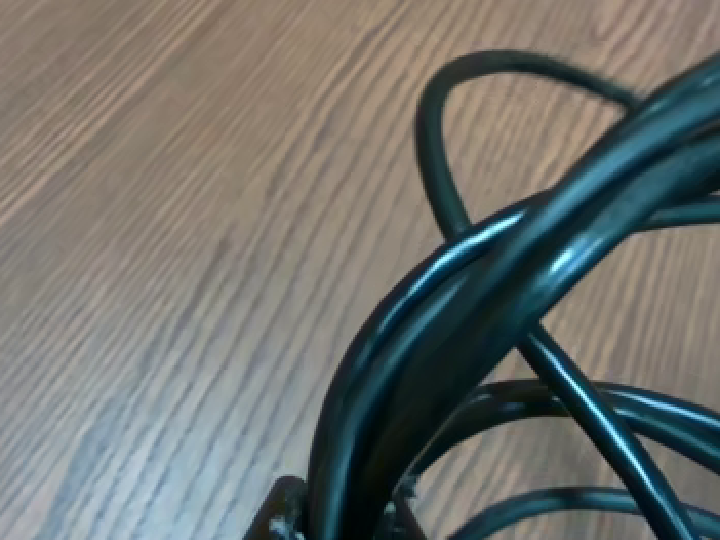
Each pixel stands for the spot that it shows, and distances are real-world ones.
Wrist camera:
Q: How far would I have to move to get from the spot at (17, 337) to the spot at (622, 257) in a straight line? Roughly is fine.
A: 29 centimeters
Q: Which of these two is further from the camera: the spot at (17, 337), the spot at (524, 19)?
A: the spot at (524, 19)
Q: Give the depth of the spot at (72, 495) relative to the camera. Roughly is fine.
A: 26 centimeters
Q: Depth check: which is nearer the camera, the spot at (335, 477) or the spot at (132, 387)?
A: the spot at (335, 477)
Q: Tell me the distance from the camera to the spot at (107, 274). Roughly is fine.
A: 31 centimeters
